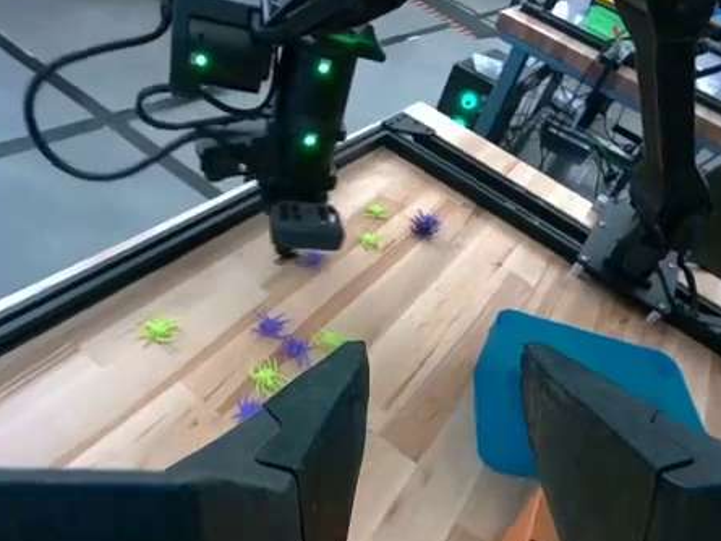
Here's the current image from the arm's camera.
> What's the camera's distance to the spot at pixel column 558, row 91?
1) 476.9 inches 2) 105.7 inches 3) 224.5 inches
2)
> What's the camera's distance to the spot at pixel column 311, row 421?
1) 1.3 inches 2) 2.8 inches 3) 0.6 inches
2)
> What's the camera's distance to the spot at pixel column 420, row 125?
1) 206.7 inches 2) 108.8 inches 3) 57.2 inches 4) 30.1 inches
4)
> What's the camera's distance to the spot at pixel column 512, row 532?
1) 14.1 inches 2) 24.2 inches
1)
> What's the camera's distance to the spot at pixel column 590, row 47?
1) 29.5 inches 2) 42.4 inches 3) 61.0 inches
3)
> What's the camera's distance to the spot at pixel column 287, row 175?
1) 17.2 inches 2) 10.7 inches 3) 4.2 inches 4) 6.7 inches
1)
